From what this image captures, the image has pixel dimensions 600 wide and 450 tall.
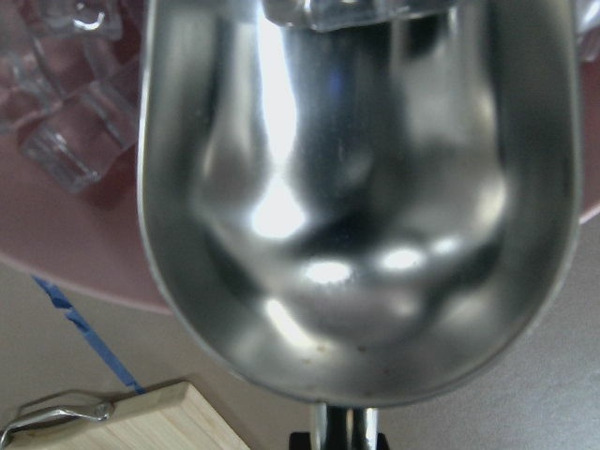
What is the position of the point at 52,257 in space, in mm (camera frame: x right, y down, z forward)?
(-69, 9, 121)

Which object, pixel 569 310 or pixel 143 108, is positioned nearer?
pixel 143 108

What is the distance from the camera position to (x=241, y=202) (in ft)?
0.356

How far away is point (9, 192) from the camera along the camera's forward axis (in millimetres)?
119

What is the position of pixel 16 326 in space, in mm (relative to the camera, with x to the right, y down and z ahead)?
(-180, 65, 274)

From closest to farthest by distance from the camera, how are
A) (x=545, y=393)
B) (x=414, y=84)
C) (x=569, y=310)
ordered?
(x=414, y=84) < (x=569, y=310) < (x=545, y=393)

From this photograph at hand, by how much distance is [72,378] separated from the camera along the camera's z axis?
29.6 cm

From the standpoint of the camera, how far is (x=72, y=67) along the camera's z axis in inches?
5.35

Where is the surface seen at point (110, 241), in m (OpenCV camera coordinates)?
(-0.058, 0.005, 0.133)

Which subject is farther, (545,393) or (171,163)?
(545,393)

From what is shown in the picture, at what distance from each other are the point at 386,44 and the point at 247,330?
7.7 cm

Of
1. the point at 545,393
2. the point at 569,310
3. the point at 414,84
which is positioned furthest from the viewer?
the point at 545,393

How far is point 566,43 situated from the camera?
0.101m

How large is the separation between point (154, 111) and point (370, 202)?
0.187ft

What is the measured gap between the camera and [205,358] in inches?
10.79

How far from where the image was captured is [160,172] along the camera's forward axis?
10.7 cm

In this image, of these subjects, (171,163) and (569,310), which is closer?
(171,163)

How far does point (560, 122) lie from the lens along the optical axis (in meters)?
0.103

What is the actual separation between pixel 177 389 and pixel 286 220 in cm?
22.1

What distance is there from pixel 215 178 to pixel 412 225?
51 millimetres

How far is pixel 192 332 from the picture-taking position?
0.359 ft

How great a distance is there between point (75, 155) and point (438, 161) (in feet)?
0.351

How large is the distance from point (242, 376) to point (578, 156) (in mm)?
99
